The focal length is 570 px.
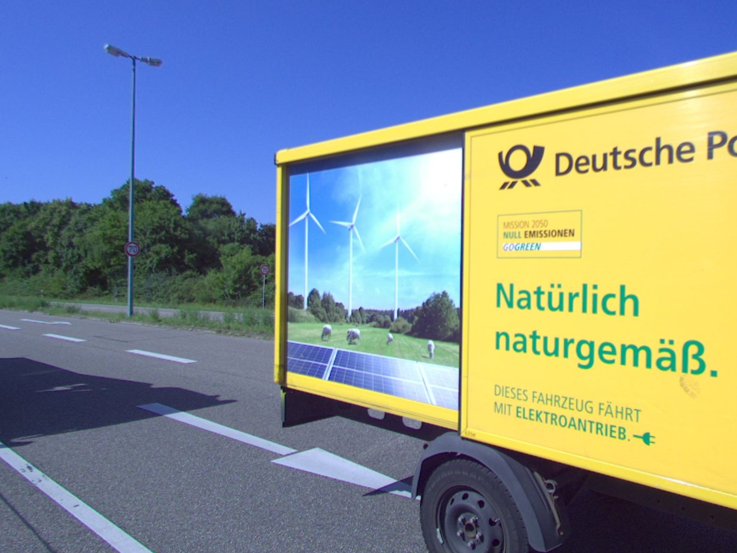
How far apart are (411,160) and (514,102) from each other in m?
0.68

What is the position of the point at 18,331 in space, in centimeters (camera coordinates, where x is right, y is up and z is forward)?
(-1119, -171, 1925)

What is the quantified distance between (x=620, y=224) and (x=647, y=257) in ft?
0.56

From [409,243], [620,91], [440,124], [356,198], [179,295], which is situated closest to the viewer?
[620,91]

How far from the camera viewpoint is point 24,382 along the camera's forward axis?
359 inches

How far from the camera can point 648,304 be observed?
2.00 meters

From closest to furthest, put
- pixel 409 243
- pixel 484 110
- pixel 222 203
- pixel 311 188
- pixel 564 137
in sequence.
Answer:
pixel 564 137, pixel 484 110, pixel 409 243, pixel 311 188, pixel 222 203

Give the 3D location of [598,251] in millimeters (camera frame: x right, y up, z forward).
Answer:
(888, 95, 2132)

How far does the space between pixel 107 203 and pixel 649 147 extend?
2568 inches

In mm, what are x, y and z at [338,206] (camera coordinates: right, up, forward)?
(-170, 394, 3327)

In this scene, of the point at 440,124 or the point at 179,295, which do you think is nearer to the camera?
the point at 440,124

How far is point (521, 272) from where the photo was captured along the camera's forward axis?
2403mm

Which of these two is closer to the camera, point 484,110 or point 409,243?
point 484,110

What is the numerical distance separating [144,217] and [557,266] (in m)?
57.7

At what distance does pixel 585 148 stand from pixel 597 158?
0.21 feet

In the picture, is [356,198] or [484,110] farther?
[356,198]

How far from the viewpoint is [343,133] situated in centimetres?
322

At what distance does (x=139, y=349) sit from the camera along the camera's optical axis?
13.4 metres

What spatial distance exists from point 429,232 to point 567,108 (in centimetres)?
90

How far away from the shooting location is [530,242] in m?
2.37

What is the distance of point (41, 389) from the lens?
8.53 m

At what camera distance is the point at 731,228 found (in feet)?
5.99

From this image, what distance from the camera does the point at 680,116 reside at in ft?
6.36
